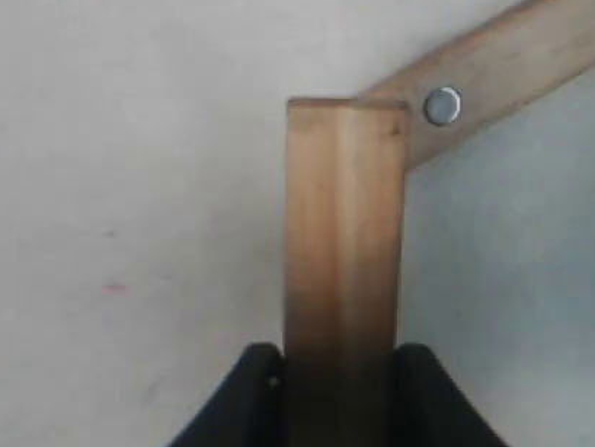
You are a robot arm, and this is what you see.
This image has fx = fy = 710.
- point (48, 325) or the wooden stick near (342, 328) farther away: point (48, 325)
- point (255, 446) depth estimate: 8.8 cm
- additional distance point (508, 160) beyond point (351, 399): 5.4 cm
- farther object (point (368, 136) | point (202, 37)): point (202, 37)
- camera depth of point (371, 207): 9.9 cm
